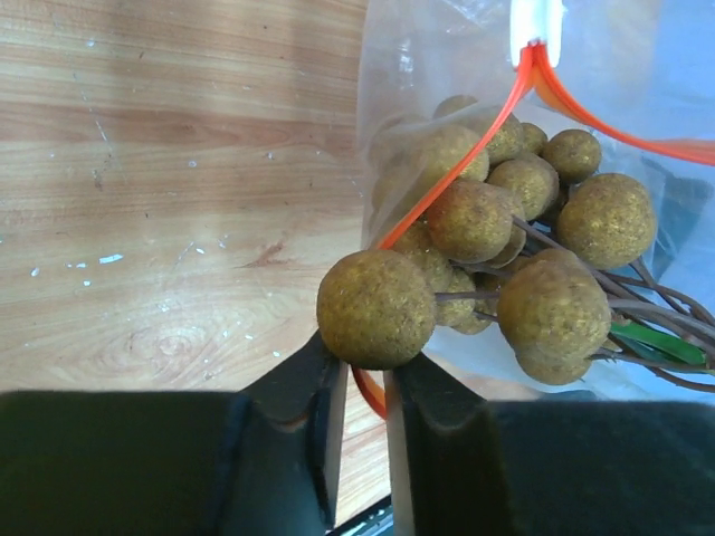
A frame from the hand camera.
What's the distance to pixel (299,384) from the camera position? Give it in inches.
The range from the camera to pixel (299,384) is 3.4 in.
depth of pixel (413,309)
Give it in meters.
The camera sees pixel (413,309) at a depth of 0.099 m.
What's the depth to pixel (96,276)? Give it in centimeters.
Relative to the camera, pixel (96,276) sits at a depth of 18.0 cm.
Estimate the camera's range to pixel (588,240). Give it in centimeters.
Looking through the camera, pixel (588,240) is about 14.1 cm away.
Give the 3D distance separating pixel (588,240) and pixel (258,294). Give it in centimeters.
Between pixel (588,240) and pixel (258,294), the distance is 15.9 cm.
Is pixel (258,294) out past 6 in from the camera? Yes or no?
Yes.
